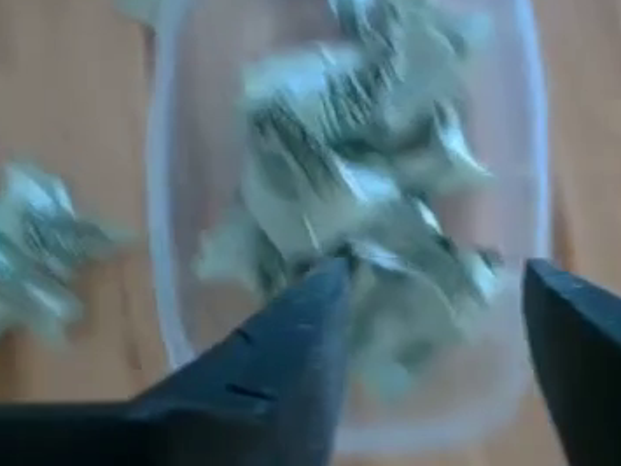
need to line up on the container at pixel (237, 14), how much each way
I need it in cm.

6.3 cm left; 4.1 cm up

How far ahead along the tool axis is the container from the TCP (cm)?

10.9 cm

